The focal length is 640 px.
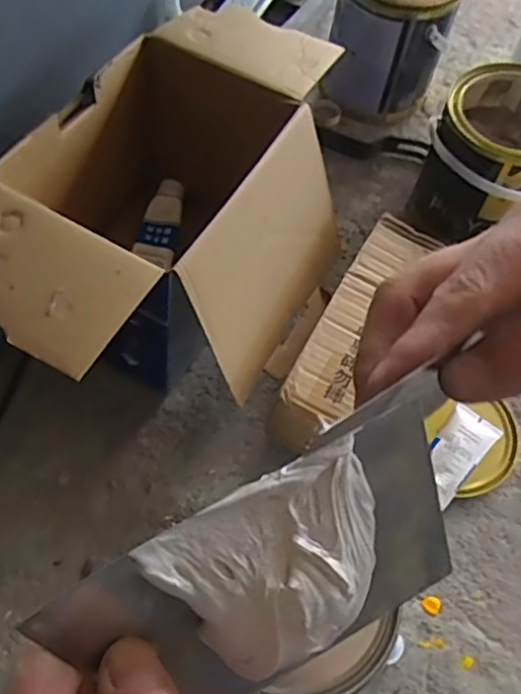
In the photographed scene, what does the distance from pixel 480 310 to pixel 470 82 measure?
2.171ft

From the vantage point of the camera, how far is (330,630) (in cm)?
18.0

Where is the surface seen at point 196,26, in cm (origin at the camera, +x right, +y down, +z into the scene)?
(-6.8, -33.1, 69.3)

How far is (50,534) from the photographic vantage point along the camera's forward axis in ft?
1.953

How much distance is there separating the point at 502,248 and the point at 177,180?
62.8 centimetres

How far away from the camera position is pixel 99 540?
1.979 feet

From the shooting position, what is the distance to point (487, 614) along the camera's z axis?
59.5cm

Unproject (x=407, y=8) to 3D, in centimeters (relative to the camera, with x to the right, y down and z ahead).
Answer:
(17.8, -41.0, 83.1)

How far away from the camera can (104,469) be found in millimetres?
632

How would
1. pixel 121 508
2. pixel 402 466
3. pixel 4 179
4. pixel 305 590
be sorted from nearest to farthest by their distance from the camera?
pixel 305 590, pixel 402 466, pixel 4 179, pixel 121 508

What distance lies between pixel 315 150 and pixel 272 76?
8.5cm

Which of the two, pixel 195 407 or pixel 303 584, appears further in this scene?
pixel 195 407

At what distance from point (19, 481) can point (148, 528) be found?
138 millimetres

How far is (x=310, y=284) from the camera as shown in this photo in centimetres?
69.9

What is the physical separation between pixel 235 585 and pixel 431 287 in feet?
0.433

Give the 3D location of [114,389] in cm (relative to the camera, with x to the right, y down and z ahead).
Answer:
(-15.5, 4.5, 66.5)

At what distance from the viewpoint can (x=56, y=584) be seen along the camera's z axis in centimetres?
57.8

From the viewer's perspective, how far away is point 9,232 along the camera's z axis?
1.666 ft

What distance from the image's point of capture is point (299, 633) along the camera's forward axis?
173 millimetres

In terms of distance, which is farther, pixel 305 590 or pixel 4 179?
pixel 4 179

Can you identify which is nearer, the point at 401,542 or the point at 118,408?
the point at 401,542

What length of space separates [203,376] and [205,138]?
0.269 meters

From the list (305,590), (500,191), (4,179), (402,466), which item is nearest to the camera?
(305,590)
